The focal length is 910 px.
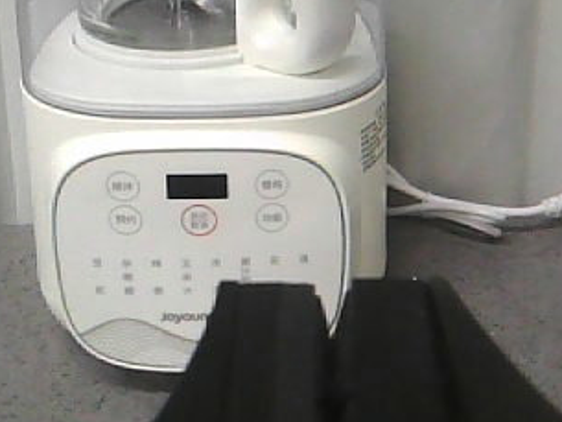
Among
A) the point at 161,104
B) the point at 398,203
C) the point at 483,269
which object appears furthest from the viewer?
the point at 398,203

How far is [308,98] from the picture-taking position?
44.9cm

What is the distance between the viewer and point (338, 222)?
46.5 cm

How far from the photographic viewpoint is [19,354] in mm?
555

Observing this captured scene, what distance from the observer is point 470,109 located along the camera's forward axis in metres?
0.64

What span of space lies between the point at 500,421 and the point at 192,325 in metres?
0.41

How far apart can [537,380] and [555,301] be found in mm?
84

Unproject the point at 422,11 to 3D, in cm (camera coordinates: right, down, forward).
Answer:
(9.7, -13.5, 60.6)

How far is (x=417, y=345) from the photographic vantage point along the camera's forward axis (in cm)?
9.8

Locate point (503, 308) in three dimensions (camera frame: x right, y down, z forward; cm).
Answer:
(14.0, 6.1, 57.7)

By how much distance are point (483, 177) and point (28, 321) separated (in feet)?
1.07

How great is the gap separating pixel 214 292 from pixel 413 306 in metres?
0.38

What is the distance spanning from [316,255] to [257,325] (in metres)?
0.37

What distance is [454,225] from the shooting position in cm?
65.7

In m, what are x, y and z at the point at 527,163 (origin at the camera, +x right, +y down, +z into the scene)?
(0.182, -0.035, 0.664)

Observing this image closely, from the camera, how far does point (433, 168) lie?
66.2cm

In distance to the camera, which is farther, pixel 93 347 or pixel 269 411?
pixel 93 347

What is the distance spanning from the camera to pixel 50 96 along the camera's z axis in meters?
0.46

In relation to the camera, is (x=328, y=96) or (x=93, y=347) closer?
(x=328, y=96)

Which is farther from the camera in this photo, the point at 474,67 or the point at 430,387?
the point at 474,67

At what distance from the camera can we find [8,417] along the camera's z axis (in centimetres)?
51.2

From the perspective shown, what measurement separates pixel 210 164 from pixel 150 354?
0.381ft

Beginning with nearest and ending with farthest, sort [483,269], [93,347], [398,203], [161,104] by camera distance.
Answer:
[161,104] → [93,347] → [483,269] → [398,203]
